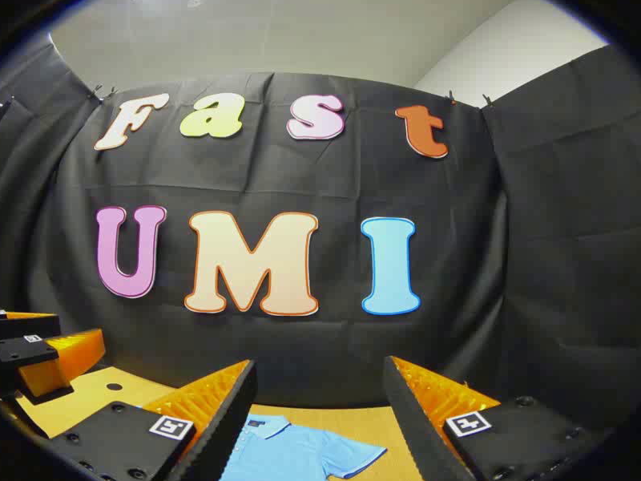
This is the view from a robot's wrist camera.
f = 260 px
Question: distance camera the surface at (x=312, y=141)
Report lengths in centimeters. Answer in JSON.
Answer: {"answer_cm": 81.5}

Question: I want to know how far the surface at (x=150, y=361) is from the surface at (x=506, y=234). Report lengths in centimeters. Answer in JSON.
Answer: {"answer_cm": 132.1}

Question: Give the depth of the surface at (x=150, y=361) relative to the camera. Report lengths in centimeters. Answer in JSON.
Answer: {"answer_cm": 55.8}

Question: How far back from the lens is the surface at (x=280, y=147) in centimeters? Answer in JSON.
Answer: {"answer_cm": 79.2}

